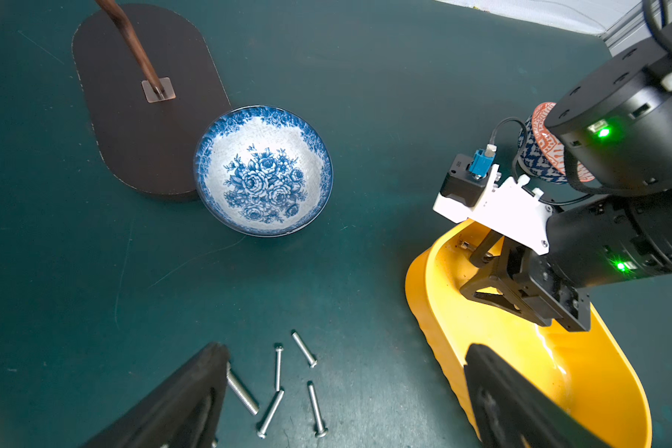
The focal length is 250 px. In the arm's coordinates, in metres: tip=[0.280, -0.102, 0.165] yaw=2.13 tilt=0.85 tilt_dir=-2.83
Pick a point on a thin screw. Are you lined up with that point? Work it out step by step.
Thin screw: at (295, 335)
Where the gripper would land if lowered straight down: (304, 332)
Offset right in the image ≈ -0.008 m
Offset up in the image ≈ -0.002 m
Image right, in the arm's axes = (cos(yaw), sin(yaw)) = (cos(2.13), sin(2.13)) = (-0.531, 0.848)
Image up, in the arm's axes = (-sin(yaw), cos(yaw)) = (-0.848, -0.531)
Move = offset right × image right + offset up × image up = -0.008 × (-0.531, 0.848) + (-0.002) × (-0.848, -0.531) = (0.006, -0.006) m
Target = tip + move = (0.280, -0.102) + (0.006, -0.006) = (0.286, -0.108) m
Length of the move = √(0.006² + (-0.006)²) = 0.008 m
Lined up (within 0.02 m)? 0.008 < 0.02, so yes
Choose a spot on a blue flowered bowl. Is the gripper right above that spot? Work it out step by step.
Blue flowered bowl: at (262, 162)
Where the gripper would land if lowered straight down: (304, 332)
Offset right in the image ≈ -0.052 m
Offset up in the image ≈ 0.154 m
Image right, in the arm's axes = (cos(yaw), sin(yaw)) = (cos(2.13), sin(2.13)) = (-0.531, 0.848)
Image up, in the arm's axes = (-sin(yaw), cos(yaw)) = (-0.848, -0.531)
Move = offset right × image right + offset up × image up = -0.052 × (-0.531, 0.848) + 0.154 × (-0.848, -0.531) = (-0.103, -0.126) m
Target = tip + move = (0.280, -0.102) + (-0.103, -0.126) = (0.177, -0.228) m
Length of the move = √((-0.103)² + (-0.126)²) = 0.163 m
Lined up (within 0.02 m)? 0.163 ≥ 0.02, so no
